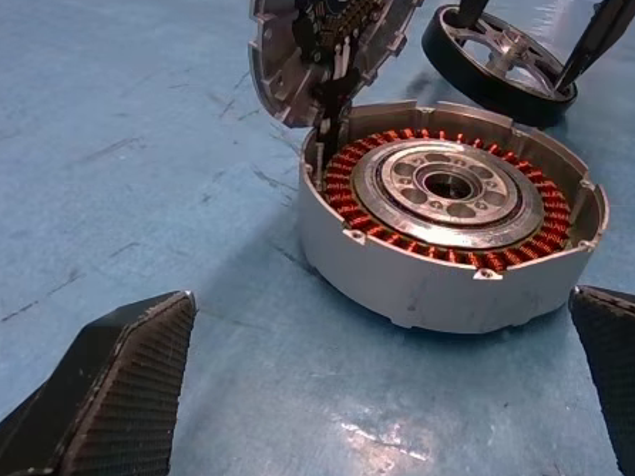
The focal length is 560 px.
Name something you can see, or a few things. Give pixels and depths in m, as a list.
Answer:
- rotor (500, 60): 0.272 m
- lid (338, 2): 0.163 m
- housing (452, 233): 0.155 m

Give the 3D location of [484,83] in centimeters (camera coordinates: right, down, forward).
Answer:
(7.8, -7.2, 26.2)

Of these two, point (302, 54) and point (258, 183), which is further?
point (258, 183)

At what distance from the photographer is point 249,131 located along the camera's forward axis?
0.246 meters

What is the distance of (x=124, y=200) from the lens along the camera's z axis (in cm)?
19.8

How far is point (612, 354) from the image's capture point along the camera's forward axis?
0.294ft

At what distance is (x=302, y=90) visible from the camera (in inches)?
6.55

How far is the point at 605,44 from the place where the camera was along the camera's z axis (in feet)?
0.833

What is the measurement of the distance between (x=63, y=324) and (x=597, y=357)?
0.130 m

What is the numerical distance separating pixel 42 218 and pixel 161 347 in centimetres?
12.0

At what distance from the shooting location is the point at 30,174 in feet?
0.675

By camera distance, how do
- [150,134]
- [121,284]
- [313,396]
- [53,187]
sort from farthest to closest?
[150,134] → [53,187] → [121,284] → [313,396]

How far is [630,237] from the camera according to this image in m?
0.207

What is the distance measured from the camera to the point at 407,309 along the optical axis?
14.6 centimetres

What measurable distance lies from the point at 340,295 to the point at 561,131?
171 millimetres

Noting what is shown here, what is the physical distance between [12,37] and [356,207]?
0.802 ft

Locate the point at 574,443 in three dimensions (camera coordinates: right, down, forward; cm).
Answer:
(6.3, 5.1, 13.4)

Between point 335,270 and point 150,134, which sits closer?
point 335,270
